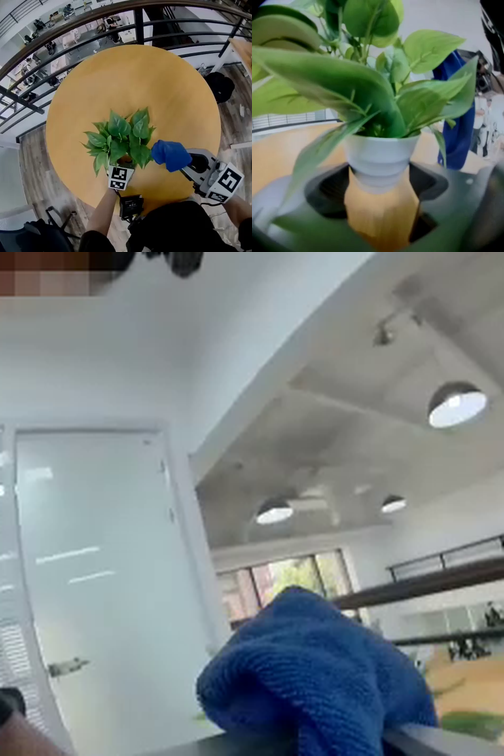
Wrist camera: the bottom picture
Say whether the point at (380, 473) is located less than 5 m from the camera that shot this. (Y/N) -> N
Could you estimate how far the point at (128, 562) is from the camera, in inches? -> about 74.1 in
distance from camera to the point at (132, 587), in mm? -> about 1837 mm
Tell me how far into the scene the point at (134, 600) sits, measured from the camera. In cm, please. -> about 181.6 cm
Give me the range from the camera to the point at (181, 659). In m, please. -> about 1.777 m
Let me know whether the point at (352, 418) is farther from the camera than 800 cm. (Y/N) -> N
